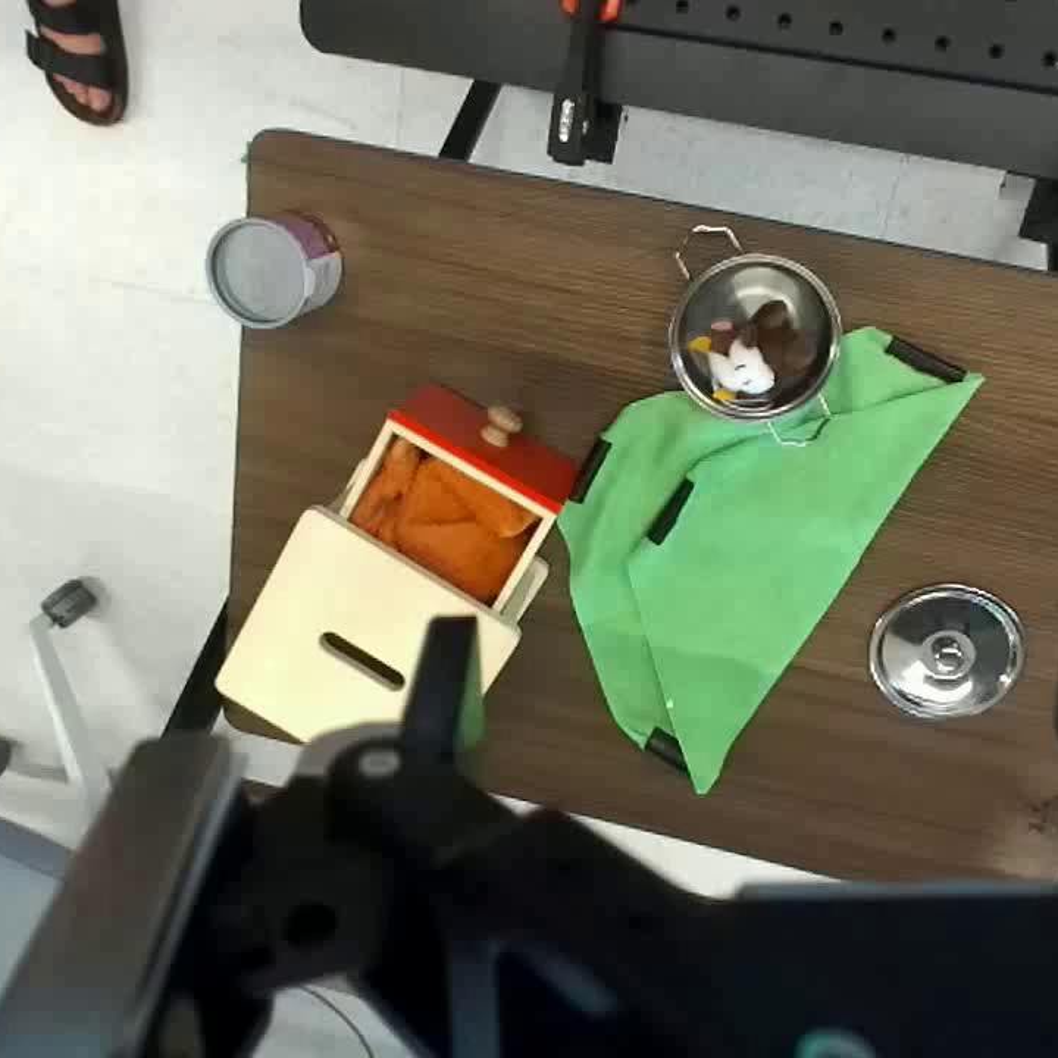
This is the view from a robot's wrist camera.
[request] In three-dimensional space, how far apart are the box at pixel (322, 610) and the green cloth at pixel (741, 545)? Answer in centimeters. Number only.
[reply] 26.9
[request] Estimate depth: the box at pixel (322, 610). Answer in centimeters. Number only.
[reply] 66.6
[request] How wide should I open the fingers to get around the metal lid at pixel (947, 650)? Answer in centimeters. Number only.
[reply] 9.8
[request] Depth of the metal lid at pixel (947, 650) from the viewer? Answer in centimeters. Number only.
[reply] 70.5
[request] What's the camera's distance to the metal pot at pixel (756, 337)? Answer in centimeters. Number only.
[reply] 62.2
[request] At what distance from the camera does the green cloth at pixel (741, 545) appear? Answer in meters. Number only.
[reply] 0.702
